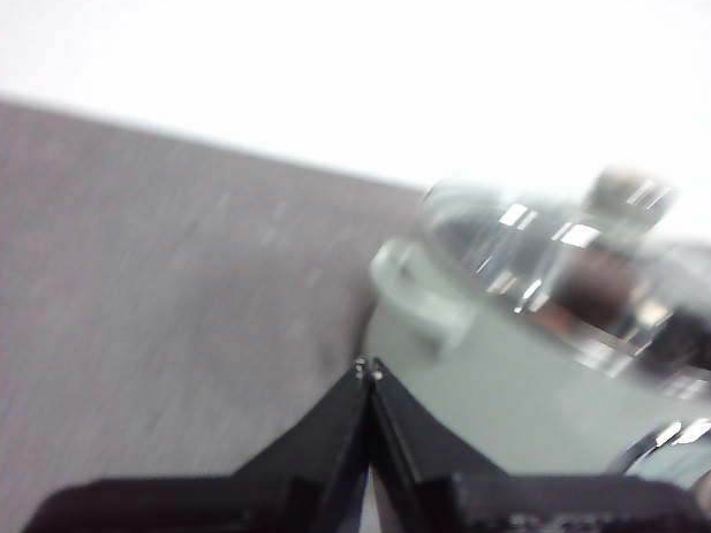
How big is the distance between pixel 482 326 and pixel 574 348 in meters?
0.046

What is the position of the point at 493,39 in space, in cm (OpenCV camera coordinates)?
(20.4, -33.5, 77.3)

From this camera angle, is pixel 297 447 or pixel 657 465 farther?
pixel 657 465

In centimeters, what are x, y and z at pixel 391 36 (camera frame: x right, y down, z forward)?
(5.1, -32.8, 74.8)

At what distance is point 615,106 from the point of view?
33.84 inches

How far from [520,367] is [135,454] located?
21.4cm

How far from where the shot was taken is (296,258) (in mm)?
549

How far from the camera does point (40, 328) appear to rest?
1.177 feet

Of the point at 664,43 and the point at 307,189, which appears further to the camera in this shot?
the point at 664,43

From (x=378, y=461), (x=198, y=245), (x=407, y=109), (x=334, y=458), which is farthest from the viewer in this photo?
(x=407, y=109)

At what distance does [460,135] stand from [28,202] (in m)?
0.606

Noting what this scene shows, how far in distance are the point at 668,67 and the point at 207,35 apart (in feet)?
2.344

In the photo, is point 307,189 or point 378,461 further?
point 307,189

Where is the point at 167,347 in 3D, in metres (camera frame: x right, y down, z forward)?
(-0.134, 0.058, 0.377)

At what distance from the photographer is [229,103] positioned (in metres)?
0.757

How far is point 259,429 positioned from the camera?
0.333 metres

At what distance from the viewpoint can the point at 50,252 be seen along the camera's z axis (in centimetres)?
43.8

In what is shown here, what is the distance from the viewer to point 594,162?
90.9 centimetres

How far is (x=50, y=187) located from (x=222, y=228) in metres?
0.172

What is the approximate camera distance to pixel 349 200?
741 mm

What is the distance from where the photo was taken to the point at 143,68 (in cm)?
71.3

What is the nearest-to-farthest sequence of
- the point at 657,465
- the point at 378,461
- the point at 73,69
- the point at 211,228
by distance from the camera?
the point at 378,461, the point at 657,465, the point at 211,228, the point at 73,69

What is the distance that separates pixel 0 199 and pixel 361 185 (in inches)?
18.53
